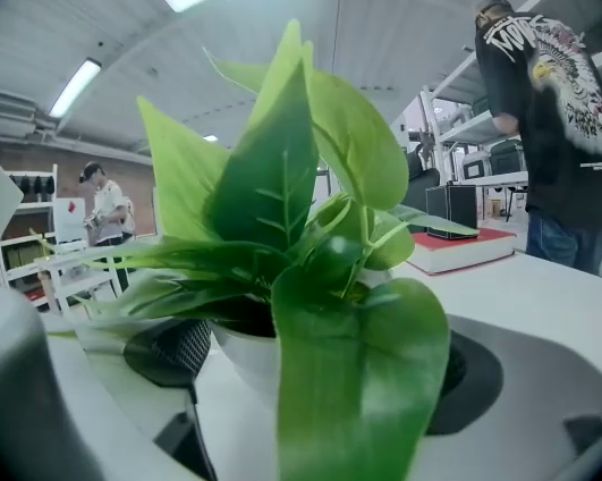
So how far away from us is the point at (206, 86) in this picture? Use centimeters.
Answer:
190.3
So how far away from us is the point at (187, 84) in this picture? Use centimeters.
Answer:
172.5
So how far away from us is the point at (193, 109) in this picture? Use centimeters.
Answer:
239.8
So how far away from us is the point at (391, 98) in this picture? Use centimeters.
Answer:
242.5
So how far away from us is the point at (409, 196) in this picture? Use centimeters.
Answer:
83.2
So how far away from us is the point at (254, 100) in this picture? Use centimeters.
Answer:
253.8
